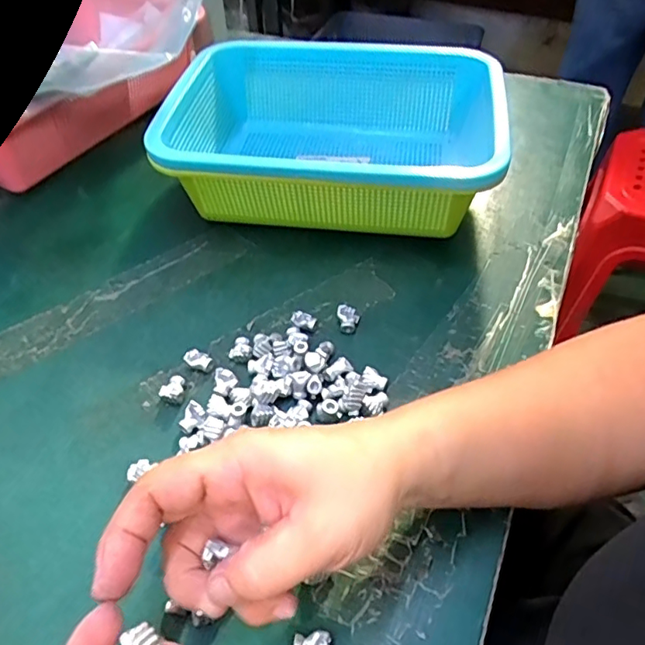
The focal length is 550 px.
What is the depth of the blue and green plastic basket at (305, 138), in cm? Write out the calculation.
Opposite edges: (144, 133), (510, 149)
Real size: about 30.8 cm
Size in pixels = sqrt((510 - 144)^2 + (149 - 133)^2) = 366 px
Depth = focal length * real size / size in pixels = 550 * 30.8 / 366 = 46.3 cm
